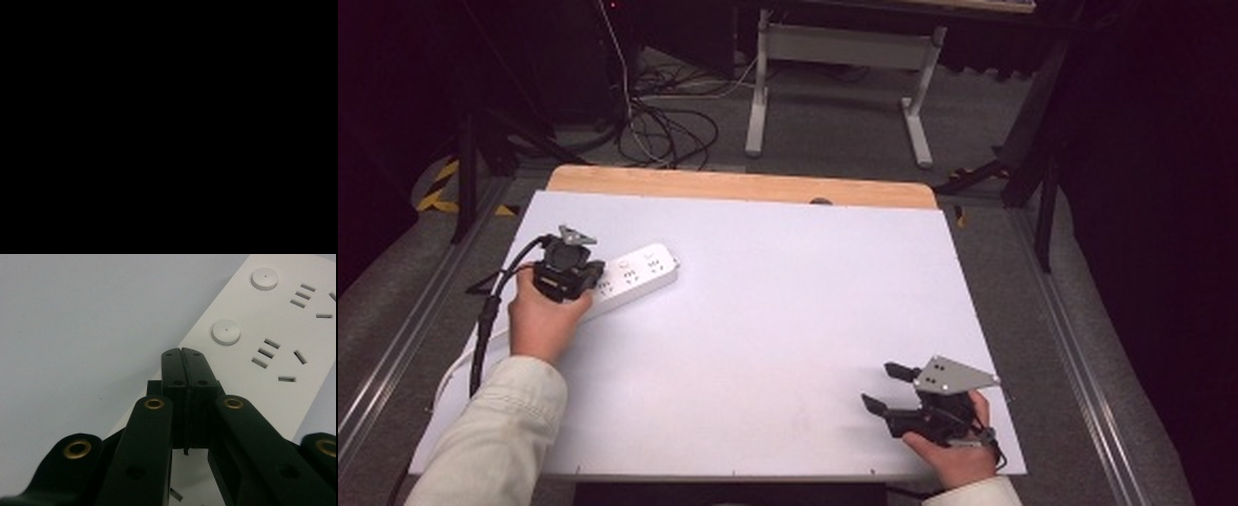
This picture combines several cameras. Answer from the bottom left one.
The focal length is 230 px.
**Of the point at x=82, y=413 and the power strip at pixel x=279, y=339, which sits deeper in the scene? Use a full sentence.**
As for the point at x=82, y=413 and the power strip at pixel x=279, y=339, the farther away is the point at x=82, y=413.

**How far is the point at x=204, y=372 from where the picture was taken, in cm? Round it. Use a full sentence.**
The range from the camera to the point at x=204, y=372 is 9cm.

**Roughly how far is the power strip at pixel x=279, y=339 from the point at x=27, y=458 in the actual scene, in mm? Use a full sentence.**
Between the power strip at pixel x=279, y=339 and the point at x=27, y=458, the distance is 157mm.

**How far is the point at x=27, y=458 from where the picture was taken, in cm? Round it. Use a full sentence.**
Along the camera's viewing axis, the point at x=27, y=458 is 13cm out.

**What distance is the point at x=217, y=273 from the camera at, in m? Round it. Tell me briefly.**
Measured from the camera, the point at x=217, y=273 is 0.17m away.

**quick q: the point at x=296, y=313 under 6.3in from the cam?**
Yep.

